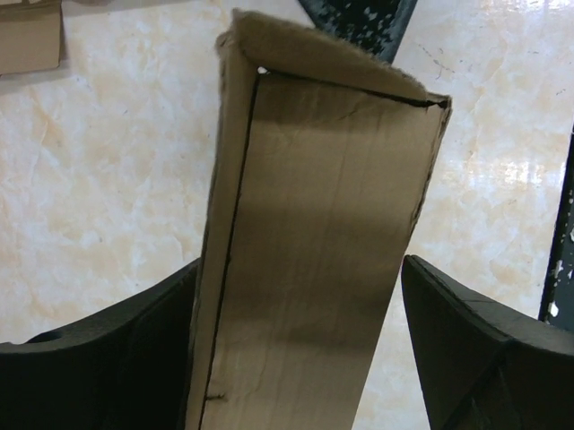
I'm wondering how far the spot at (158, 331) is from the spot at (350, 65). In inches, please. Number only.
3.3

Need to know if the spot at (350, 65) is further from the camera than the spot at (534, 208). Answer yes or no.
no

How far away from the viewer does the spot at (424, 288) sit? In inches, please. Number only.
4.6

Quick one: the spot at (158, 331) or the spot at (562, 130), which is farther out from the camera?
spot at (562, 130)

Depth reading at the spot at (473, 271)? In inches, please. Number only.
11.6

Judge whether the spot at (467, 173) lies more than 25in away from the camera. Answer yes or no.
no

